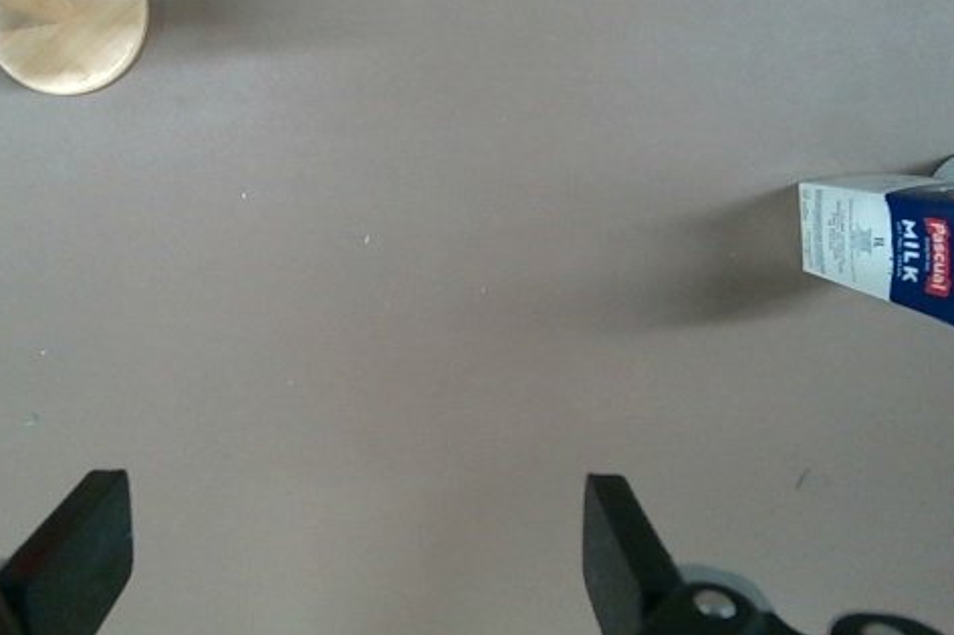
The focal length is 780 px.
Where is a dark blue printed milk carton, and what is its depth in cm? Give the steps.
Location: (944, 248)
Endpoints: (919, 309), (926, 179)
Span in the image = √((926 − 919)² + (309 − 179)²) = 130 px
Actual span ≈ 8.1 cm
Distance = focal length × actual span / span in the image = 780 × 8.1 / 130 = 48.6 cm
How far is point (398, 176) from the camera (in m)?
0.600
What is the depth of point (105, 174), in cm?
60.0
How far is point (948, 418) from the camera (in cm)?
62.5
